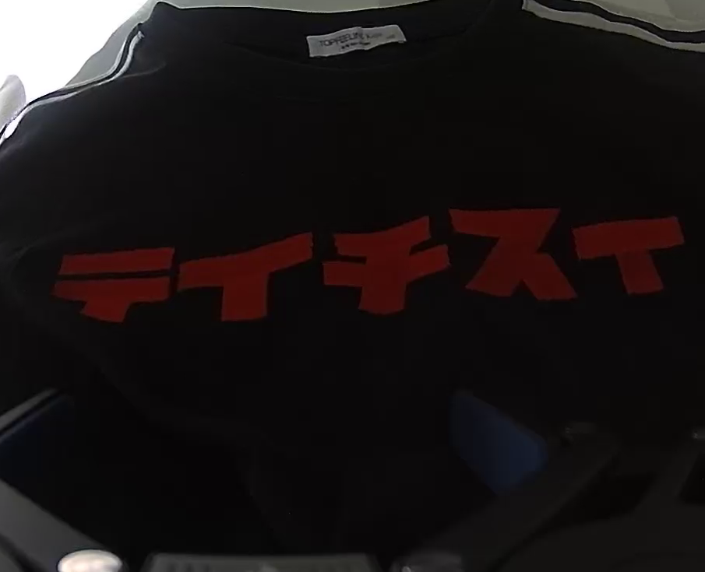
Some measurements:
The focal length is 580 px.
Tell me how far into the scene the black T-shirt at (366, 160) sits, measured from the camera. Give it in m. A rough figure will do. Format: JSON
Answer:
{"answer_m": 0.20}
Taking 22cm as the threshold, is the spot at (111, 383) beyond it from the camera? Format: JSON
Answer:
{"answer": false}
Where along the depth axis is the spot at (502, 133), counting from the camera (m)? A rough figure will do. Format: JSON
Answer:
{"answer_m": 0.20}
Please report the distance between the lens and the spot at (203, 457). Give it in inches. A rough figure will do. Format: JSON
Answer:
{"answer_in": 6}
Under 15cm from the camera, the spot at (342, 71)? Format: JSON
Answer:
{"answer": false}
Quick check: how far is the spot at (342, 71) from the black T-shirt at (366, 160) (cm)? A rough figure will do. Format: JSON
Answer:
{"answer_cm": 5}
